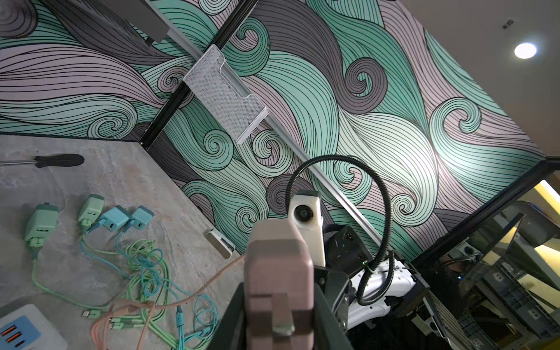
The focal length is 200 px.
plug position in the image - 279,266
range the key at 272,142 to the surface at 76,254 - no key in this image
